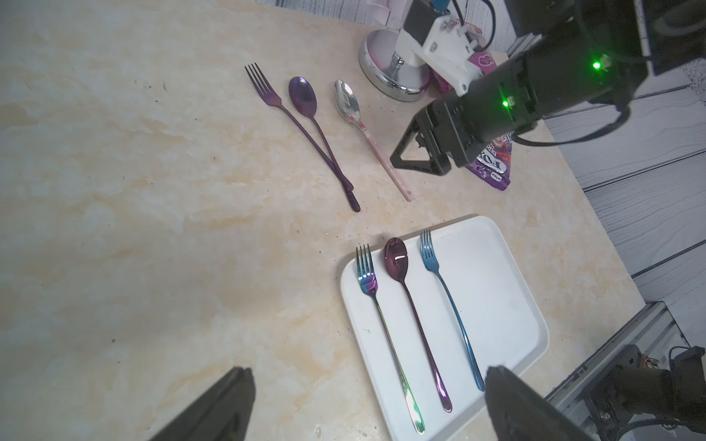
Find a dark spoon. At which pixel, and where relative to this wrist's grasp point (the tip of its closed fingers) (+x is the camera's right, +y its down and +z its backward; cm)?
[396,261], offset (4.9, -0.9, -21.9)

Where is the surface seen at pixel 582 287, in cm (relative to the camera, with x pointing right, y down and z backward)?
(42.5, 10.6, -46.7)

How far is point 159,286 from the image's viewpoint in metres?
0.226

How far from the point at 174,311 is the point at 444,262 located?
326 millimetres

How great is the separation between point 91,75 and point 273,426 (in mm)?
384

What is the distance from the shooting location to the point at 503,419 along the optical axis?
0.078m

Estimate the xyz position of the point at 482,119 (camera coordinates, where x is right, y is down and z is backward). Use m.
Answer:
(0.117, -0.095, -0.231)

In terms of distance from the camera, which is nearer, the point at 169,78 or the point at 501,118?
the point at 501,118

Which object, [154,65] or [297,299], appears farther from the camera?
[154,65]

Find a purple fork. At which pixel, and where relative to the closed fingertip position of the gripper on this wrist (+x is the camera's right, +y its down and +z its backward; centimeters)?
[271,100], offset (-11.9, -21.4, -24.3)

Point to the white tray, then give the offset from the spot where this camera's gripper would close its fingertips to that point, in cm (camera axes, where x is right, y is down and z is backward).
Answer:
(497, 305), offset (21.0, 6.1, -27.8)

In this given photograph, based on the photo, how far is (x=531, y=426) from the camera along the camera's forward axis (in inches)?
2.54

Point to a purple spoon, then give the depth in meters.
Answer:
(304,98), 0.349 meters

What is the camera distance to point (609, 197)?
63.6 centimetres

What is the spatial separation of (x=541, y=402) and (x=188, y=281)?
27.1 cm

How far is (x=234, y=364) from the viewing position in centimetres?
22.9

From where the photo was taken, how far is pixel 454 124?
0.783 ft

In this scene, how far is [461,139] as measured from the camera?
0.787ft

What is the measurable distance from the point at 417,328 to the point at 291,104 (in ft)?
1.096

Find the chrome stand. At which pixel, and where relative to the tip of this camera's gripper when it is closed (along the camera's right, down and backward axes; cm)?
(394,76), offset (6.5, -30.2, -34.3)

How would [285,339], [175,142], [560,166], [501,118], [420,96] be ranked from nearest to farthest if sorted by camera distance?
1. [501,118]
2. [285,339]
3. [175,142]
4. [420,96]
5. [560,166]

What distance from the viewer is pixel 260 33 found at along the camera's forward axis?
0.376 meters

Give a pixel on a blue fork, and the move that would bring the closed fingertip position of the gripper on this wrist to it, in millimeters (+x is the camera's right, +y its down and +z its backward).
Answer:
(431, 261), offset (103, -5, -252)
